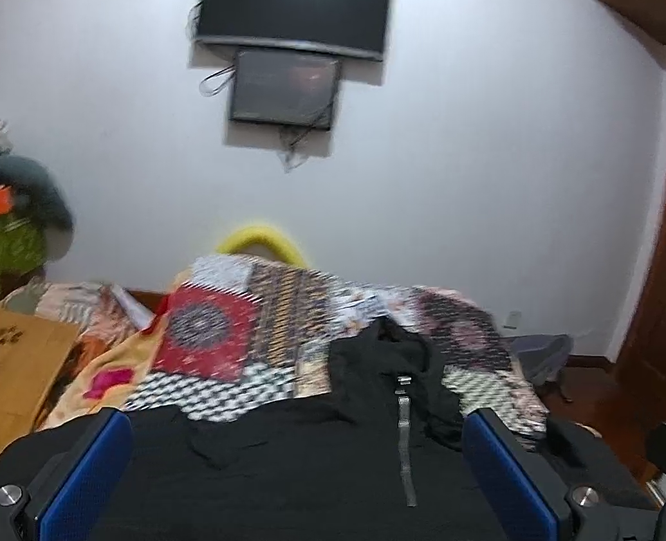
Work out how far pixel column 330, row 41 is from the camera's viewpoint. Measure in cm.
131 cm

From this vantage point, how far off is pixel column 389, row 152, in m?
1.54 m

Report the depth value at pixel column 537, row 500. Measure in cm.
7 cm

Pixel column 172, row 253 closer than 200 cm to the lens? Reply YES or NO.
YES

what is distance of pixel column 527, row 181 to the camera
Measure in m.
1.63 m

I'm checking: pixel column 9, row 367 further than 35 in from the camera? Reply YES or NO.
NO

